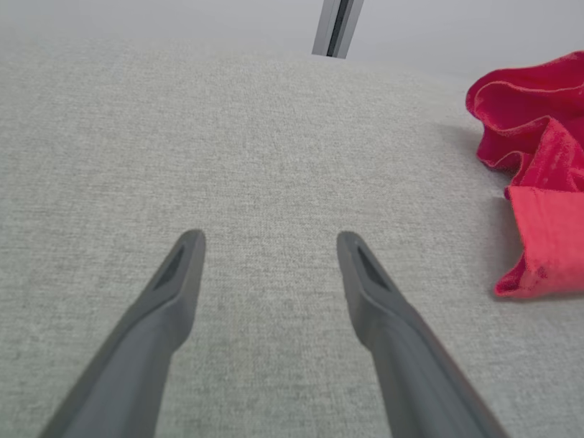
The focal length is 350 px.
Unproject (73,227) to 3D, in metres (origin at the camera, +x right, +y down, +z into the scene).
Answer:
(-0.092, 0.004, 0.146)

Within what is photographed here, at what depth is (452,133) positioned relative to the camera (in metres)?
0.27

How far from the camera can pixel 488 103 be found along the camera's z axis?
23.1 cm

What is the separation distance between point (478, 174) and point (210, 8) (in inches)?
21.78

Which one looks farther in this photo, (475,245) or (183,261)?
(475,245)

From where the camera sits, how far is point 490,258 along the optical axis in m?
0.18

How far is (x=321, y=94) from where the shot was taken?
0.924ft

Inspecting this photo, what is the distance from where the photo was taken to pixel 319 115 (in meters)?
0.25

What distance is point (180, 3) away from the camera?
0.58 meters

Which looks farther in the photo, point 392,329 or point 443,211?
point 443,211

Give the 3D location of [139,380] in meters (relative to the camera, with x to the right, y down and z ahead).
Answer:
(-0.028, 0.030, 0.064)

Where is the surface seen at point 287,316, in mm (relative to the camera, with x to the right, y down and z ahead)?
(-2, 38, 137)

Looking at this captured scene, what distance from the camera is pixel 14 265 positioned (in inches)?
5.11

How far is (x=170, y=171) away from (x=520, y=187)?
18.9cm

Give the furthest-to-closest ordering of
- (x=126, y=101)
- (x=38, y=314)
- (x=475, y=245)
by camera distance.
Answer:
(x=126, y=101) → (x=475, y=245) → (x=38, y=314)

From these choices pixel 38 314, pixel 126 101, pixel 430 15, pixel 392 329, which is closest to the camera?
pixel 392 329

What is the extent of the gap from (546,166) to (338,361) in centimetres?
17.1

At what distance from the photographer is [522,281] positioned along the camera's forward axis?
0.506 ft

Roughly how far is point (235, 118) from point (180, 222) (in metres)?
0.10

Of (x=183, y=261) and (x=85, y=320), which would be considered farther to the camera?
(x=85, y=320)

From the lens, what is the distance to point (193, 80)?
0.864ft

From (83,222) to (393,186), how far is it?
16.0cm

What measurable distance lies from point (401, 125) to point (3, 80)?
0.28 metres
